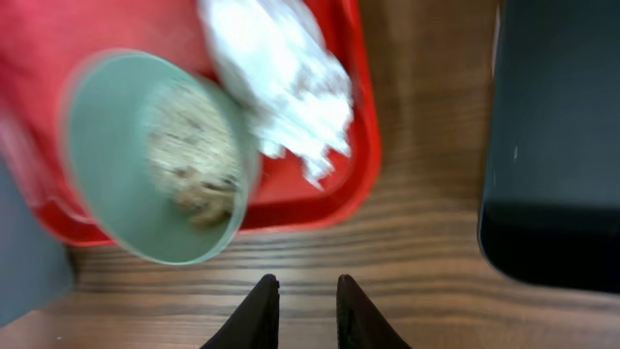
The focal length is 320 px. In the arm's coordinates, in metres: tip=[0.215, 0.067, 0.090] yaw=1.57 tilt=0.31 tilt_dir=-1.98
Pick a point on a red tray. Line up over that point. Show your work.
Red tray: pixel (61, 29)
Where the gripper would land: (354, 187)
Error right in the image ≈ -0.217 m
Error up in the image ≈ 0.091 m
Image right, in the arm's axes = (cos(yaw), sin(yaw)) = (cos(1.57), sin(1.57)) = (0.001, 1.000)
Image up, in the arm's axes = (-sin(yaw), cos(yaw)) = (-1.000, 0.001)
Move = error right × image right + error up × image up = -0.217 × (0.001, 1.000) + 0.091 × (-1.000, 0.001) = (-0.091, -0.217) m
Goal = tip + move = (0.215, 0.067) + (-0.091, -0.217) = (0.124, -0.150) m
Length of the move = √((-0.091)² + (-0.217)²) = 0.235 m
Already lined up (within 0.02 m)? 0.235 ≥ 0.02, so no
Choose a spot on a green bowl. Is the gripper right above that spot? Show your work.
Green bowl: pixel (137, 213)
Where the gripper would land: (354, 187)
Error right in the image ≈ -0.136 m
Error up in the image ≈ -0.025 m
Image right, in the arm's axes = (cos(yaw), sin(yaw)) = (cos(1.57), sin(1.57)) = (0.001, 1.000)
Image up, in the arm's axes = (-sin(yaw), cos(yaw)) = (-1.000, 0.001)
Move = error right × image right + error up × image up = -0.136 × (0.001, 1.000) + (-0.025) × (-1.000, 0.001) = (0.025, -0.136) m
Goal = tip + move = (0.215, 0.067) + (0.025, -0.136) = (0.240, -0.069) m
Length of the move = √(0.025² + (-0.136)²) = 0.138 m
Lined up (within 0.02 m)? 0.138 ≥ 0.02, so no
